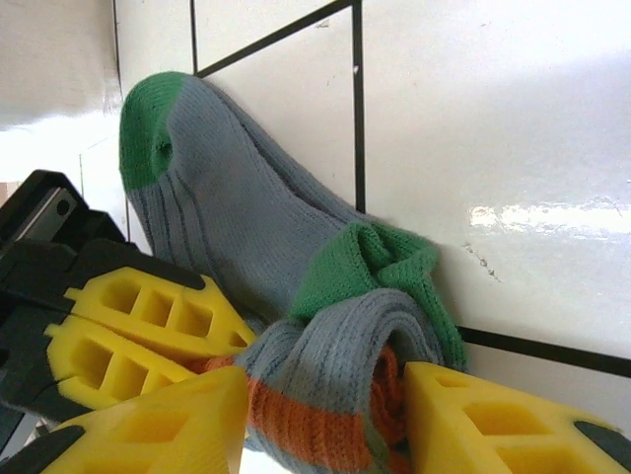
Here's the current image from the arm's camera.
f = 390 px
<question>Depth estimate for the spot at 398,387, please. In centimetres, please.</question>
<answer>Roughly 9.3 centimetres.</answer>
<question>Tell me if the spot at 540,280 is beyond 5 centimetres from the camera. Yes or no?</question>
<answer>Yes.</answer>
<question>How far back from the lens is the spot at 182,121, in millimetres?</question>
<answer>Roughly 175 millimetres.</answer>
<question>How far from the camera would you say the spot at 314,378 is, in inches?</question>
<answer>Roughly 3.5 inches.</answer>
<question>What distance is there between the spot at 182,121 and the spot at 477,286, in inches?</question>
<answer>Roughly 5.6 inches.</answer>
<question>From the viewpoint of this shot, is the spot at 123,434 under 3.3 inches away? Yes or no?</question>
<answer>Yes.</answer>
